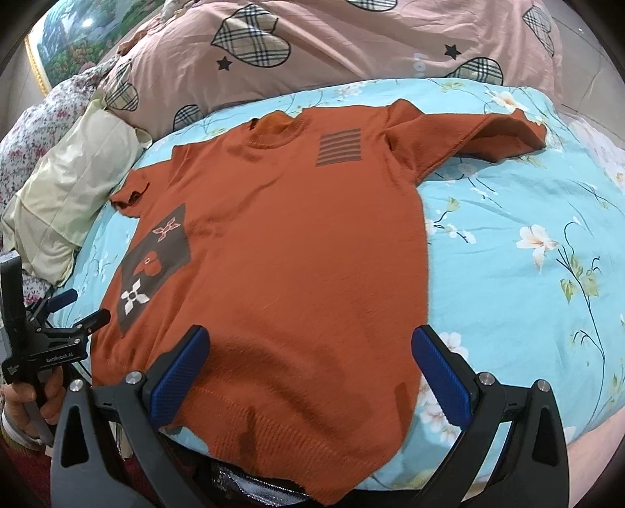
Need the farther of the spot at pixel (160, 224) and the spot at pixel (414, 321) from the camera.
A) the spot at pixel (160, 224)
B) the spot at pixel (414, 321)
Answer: A
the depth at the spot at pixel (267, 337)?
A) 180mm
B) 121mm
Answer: A
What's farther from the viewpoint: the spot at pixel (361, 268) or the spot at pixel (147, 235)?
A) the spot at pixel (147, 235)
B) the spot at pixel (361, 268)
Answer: A
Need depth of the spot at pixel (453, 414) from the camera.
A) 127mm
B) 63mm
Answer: B
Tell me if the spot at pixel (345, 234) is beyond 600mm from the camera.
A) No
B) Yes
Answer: A
